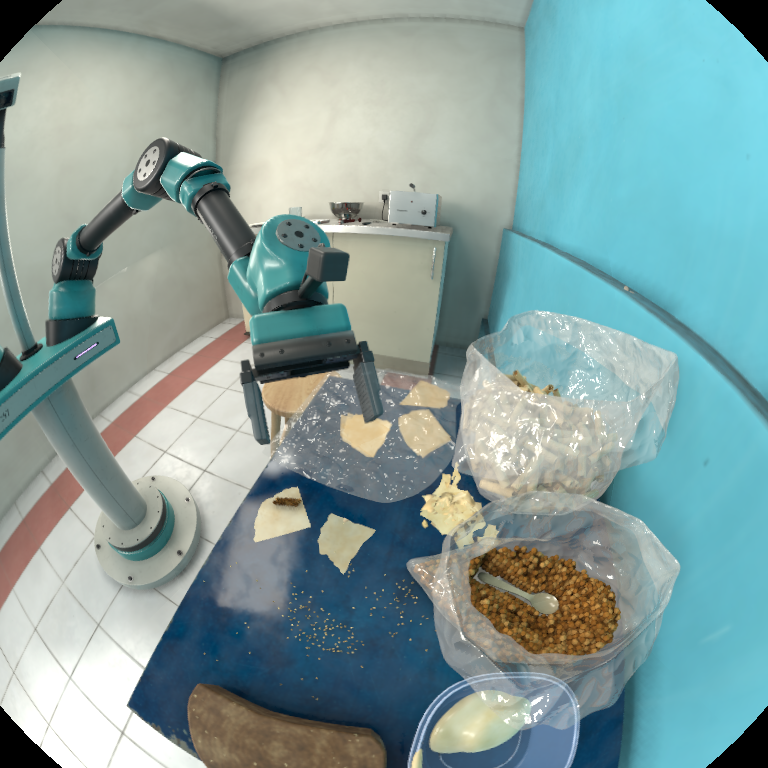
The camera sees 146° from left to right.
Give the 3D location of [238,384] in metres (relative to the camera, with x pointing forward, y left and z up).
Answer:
(1.751, 0.916, -0.003)

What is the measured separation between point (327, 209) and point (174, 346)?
1.611m

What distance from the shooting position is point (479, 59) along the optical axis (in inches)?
42.03

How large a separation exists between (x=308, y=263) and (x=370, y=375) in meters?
0.116

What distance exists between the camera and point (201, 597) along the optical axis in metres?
0.216

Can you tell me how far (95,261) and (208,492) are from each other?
99.0 centimetres

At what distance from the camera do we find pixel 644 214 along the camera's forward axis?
1.164 ft

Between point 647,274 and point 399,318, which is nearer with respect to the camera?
point 647,274

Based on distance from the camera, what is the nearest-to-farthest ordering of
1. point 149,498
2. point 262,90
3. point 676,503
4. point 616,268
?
point 676,503 → point 616,268 → point 149,498 → point 262,90

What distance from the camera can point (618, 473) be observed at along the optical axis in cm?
34.0

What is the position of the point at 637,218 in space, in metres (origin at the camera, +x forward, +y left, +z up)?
(0.381, -0.499, 0.326)

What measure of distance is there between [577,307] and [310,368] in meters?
0.613

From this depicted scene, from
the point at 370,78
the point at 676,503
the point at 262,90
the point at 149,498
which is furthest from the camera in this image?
the point at 262,90

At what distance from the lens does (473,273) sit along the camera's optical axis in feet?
6.417

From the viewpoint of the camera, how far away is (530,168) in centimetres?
120.7

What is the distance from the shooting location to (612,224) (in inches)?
19.06

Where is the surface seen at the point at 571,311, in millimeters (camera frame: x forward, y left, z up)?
(616, -451, 174)

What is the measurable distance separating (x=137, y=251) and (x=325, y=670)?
2.368m

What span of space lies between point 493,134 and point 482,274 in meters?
1.007

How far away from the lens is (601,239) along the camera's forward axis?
1.790 feet

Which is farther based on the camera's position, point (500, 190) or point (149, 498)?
point (500, 190)

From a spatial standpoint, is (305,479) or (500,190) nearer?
(305,479)

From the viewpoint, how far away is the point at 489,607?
22.0cm
